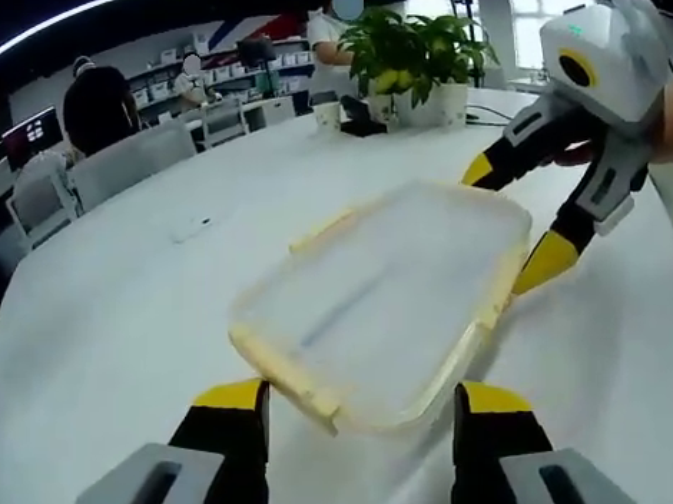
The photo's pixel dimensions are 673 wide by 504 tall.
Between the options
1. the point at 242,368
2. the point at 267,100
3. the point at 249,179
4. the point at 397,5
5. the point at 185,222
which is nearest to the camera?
the point at 242,368

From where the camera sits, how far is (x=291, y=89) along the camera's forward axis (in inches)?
186.90

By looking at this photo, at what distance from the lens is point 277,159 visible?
24.41 inches

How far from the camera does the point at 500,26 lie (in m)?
3.77

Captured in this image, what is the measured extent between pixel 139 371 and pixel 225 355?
8.5cm

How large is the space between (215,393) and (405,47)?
2.339ft

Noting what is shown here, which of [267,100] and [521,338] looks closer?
[521,338]

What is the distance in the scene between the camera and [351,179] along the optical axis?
0.44m

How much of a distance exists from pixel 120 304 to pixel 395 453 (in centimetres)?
31.9

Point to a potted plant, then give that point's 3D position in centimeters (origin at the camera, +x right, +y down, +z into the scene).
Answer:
(411, 62), at (16.0, -42.4, 56.6)

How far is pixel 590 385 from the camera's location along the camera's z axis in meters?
0.12

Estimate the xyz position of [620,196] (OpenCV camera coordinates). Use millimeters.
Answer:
(159, -30, 112)

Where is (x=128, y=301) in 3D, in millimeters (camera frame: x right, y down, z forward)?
(-239, 57, 283)

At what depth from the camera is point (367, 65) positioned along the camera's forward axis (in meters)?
0.62

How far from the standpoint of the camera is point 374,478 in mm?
121

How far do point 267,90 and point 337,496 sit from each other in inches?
172.08

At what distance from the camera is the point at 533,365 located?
0.15 meters

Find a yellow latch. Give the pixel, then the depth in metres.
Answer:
(285, 374), 0.105 metres

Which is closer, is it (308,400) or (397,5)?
(308,400)

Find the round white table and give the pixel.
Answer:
(96, 320)

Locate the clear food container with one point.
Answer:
[381,302]
